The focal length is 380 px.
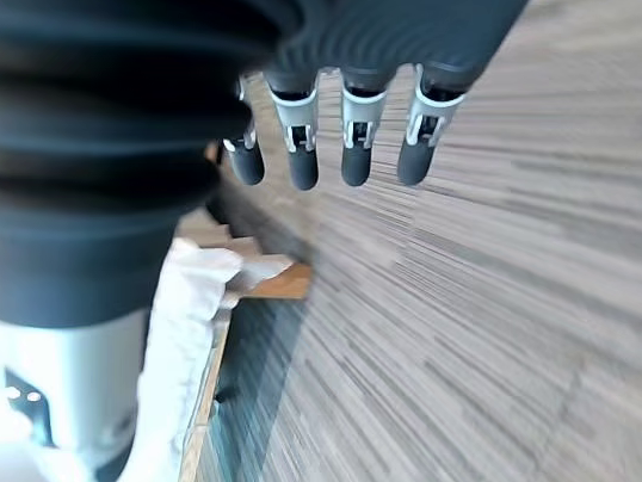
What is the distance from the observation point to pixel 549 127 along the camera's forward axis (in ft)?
2.250

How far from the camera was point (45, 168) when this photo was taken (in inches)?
2.49

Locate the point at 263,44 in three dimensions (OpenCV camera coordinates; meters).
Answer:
(-0.011, -0.037, 0.071)

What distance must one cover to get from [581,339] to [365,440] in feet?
1.931

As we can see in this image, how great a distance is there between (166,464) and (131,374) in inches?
53.16

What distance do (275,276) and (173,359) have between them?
1.319ft

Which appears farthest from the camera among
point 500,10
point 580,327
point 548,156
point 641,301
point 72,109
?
point 548,156

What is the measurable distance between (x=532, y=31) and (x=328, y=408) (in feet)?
3.411

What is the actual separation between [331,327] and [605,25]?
2.984 feet

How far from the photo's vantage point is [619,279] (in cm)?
58.0

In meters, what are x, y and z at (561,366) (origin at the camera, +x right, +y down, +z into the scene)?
(0.387, 0.204, 0.632)

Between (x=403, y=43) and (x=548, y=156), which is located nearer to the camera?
(x=403, y=43)

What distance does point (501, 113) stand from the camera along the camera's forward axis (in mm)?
763

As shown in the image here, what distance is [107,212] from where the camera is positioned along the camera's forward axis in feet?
0.227

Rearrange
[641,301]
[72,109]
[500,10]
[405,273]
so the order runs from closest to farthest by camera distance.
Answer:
[72,109] → [500,10] → [641,301] → [405,273]

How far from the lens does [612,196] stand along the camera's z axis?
1.965 feet

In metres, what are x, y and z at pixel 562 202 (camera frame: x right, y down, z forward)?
(0.404, -0.065, 0.657)

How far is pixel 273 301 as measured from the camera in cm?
148.6

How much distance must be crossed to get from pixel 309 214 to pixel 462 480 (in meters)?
0.859

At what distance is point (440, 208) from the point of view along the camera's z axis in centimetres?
85.8

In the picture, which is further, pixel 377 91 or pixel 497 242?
pixel 497 242

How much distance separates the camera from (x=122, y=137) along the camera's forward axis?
2.47 inches
